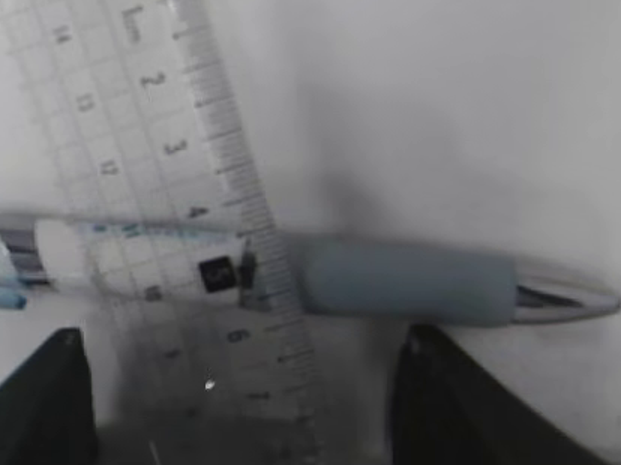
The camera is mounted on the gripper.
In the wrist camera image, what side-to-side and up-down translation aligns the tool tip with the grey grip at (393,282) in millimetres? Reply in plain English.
Pointing the fingers straight at the grey grip at (393,282) calls for a shift of 23 millimeters to the right and 16 millimeters up.
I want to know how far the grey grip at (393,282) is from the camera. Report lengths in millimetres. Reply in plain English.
The z-distance from the camera to the grey grip at (393,282) is 110 millimeters.
